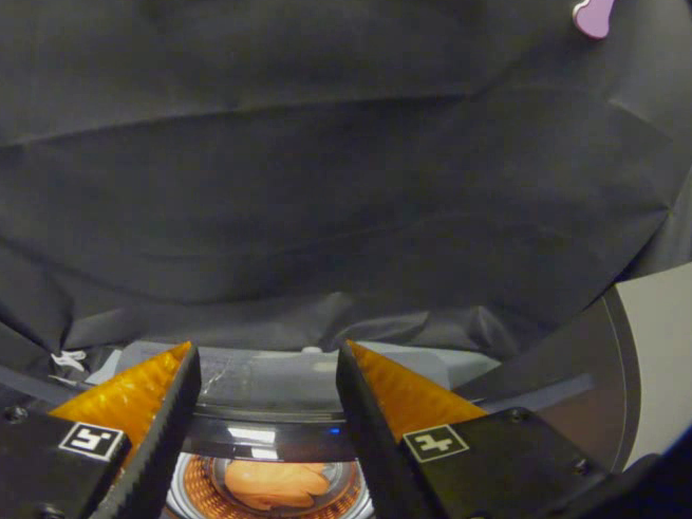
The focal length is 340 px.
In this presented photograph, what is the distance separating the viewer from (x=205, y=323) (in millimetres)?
871

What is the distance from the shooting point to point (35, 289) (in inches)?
23.34

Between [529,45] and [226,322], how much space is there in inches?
37.47

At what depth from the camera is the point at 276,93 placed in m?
0.316

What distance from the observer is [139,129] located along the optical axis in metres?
0.314

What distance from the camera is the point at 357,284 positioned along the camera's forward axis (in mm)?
774

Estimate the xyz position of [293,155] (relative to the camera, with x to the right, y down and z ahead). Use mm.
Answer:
(-63, -147, 401)

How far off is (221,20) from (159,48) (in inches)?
2.84

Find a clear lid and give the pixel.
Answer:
[267,437]

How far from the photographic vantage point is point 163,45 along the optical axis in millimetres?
231

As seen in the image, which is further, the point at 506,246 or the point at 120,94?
the point at 506,246

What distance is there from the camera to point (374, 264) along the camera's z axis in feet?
2.292

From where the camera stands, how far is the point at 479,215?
611mm

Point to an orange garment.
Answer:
[275, 482]

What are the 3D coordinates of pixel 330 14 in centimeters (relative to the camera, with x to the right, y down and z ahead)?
(0.0, -26.3, 24.2)

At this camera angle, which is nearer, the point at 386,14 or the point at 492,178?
the point at 386,14

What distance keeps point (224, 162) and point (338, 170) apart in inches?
5.95

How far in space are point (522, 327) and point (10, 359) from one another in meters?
1.613

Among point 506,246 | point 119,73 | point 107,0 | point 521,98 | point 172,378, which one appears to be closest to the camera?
point 172,378
